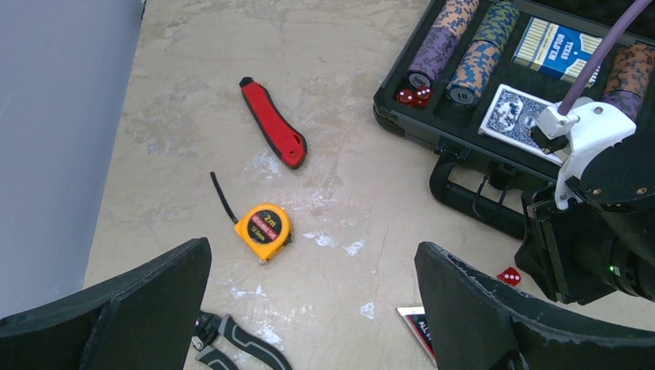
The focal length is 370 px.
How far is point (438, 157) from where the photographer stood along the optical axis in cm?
45.7

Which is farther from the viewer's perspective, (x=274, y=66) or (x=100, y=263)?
(x=274, y=66)

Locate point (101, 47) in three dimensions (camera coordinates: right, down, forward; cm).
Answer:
(-31.9, -19.4, 52.2)

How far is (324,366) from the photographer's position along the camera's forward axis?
0.39 meters

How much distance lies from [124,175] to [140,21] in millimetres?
272

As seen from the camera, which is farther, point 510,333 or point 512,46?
point 512,46

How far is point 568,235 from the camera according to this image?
0.927 ft

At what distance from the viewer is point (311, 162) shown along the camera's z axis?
18.53 inches

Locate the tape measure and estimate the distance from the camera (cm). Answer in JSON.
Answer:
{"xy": [264, 230], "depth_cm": 42.4}

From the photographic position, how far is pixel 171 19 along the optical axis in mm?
576

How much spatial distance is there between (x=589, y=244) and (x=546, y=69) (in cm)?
24.0

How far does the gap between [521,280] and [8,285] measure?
1.739 feet

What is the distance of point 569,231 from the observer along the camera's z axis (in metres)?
0.28

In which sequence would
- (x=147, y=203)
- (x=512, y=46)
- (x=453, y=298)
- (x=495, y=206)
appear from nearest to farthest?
(x=453, y=298), (x=495, y=206), (x=512, y=46), (x=147, y=203)

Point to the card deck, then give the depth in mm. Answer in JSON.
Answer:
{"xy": [516, 111], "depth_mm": 404}

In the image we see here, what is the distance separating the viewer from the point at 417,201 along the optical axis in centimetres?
44.0

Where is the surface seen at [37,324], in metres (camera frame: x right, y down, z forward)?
(-0.052, 0.025, 0.067)

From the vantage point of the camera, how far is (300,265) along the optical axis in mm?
428

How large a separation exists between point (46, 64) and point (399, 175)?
17.13 inches

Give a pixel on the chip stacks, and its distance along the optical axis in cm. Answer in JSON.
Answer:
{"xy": [469, 55], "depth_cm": 42.6}
